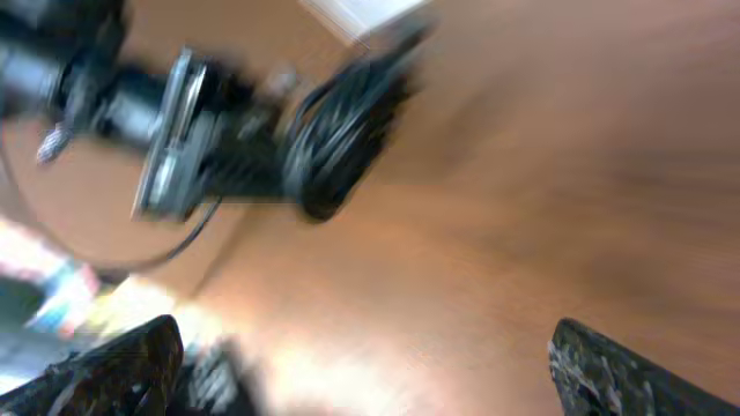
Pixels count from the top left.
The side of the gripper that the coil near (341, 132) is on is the left.
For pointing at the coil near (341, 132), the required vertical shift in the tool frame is up.
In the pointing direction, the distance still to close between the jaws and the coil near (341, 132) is 0.117m.
